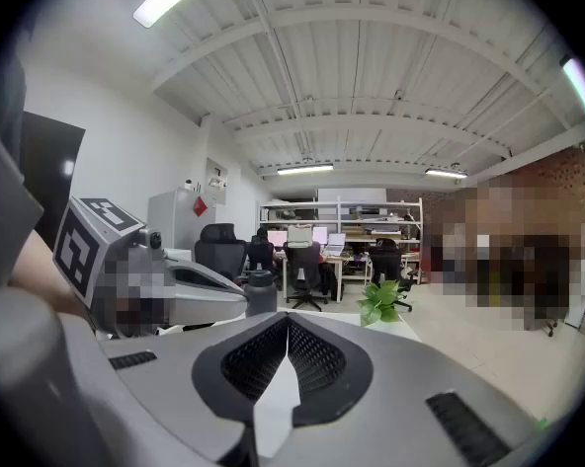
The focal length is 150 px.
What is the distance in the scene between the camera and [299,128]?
2006 millimetres

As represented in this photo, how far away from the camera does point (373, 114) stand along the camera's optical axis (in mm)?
1752

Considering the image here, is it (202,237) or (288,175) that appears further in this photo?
(288,175)

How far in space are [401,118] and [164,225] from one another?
10.854 ft

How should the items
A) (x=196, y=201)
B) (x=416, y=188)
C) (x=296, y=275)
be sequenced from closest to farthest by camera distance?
(x=196, y=201) → (x=296, y=275) → (x=416, y=188)

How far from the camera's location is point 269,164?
362.3 cm

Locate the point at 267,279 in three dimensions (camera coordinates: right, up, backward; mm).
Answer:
(-98, -183, -566)

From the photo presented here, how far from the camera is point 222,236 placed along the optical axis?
119.4cm

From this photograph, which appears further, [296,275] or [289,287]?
[289,287]

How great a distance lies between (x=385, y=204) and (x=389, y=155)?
1.140 metres

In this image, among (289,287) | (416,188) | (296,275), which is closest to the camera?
(296,275)

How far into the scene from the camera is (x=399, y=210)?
3.482 m

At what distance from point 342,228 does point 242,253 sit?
8.404 ft

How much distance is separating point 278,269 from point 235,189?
169.3cm

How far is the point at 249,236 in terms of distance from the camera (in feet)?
10.878

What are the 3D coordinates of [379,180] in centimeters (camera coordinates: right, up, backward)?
(229.0, 139.6, -349.1)

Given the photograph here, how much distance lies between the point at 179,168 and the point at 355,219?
3.435 meters

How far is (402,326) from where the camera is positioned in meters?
0.472

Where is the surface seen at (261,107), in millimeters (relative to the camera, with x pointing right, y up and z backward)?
(-435, 1819, -1747)

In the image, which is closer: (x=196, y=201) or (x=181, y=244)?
(x=181, y=244)

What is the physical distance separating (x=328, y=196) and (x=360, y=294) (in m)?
3.274

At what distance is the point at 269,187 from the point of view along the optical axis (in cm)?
418.5

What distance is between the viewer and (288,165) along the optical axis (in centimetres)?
366.6
